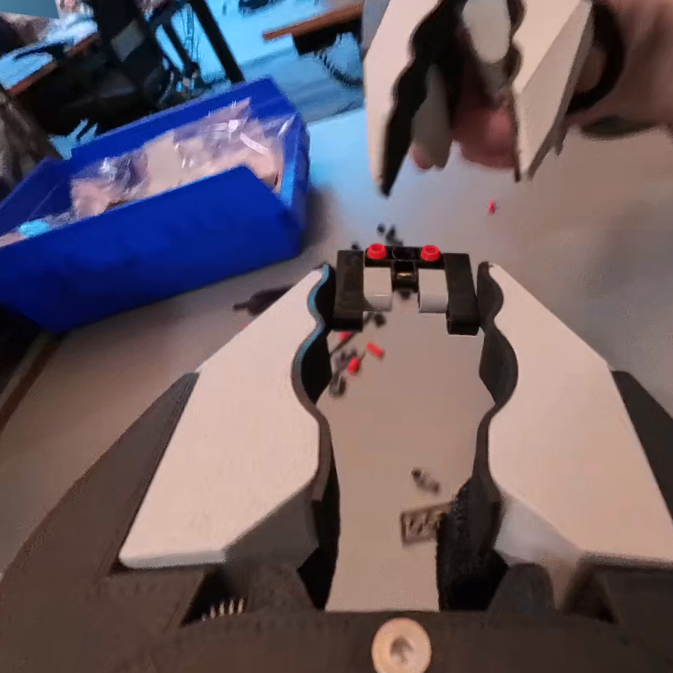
Let me know the depth of the point at (491,219).
(A) 380 mm (B) 737 mm
Answer:
(A) 380 mm
Camera distance of the point at (81,87)?
(A) 2125 mm (B) 3643 mm (C) 10701 mm (D) 6243 mm
Answer:
(A) 2125 mm
Please tell me the depth of the point at (126,195) as seen from the camera.
(A) 837 mm (B) 559 mm (C) 373 mm (D) 249 mm
Answer:
(B) 559 mm
what is distance of the point at (190,133) to the camera
(A) 543 mm (B) 354 mm
Answer:
(A) 543 mm
Which one is more in the foreground, the point at (280,611) or the point at (45,161)?
(A) the point at (280,611) (B) the point at (45,161)
Answer:
(A) the point at (280,611)
Let me know the depth of the point at (462,261).
(A) 500 mm (B) 71 mm (C) 261 mm (D) 136 mm
Answer:
(D) 136 mm
